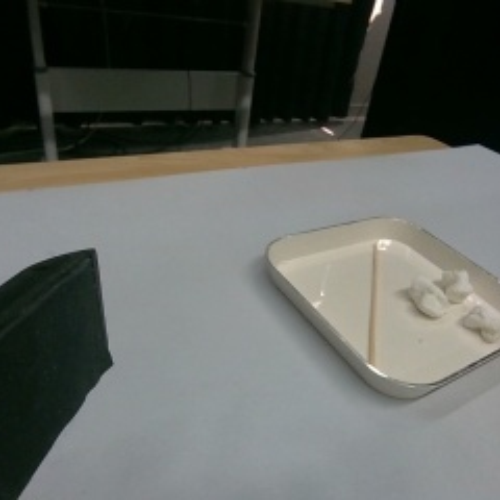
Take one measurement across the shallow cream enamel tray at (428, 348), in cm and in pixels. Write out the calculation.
Physical span ≈ 14.4 cm
Opposite edges: (339, 225), (471, 367)
Span in pixels = √((471 − 339)² + (367 − 225)²) = 194 px
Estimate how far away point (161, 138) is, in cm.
208.1
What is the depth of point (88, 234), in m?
0.33
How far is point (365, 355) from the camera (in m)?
0.27
